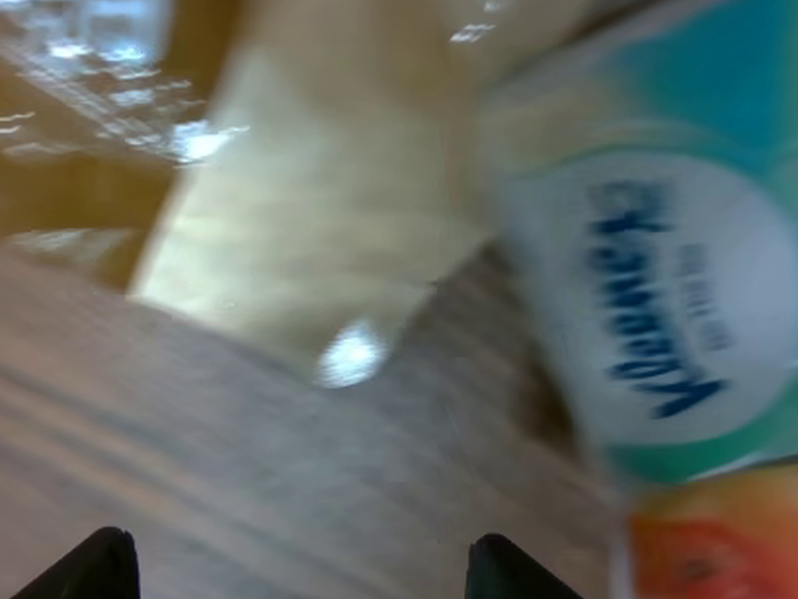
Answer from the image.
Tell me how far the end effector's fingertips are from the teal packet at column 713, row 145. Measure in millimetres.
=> About 74 mm straight-line.
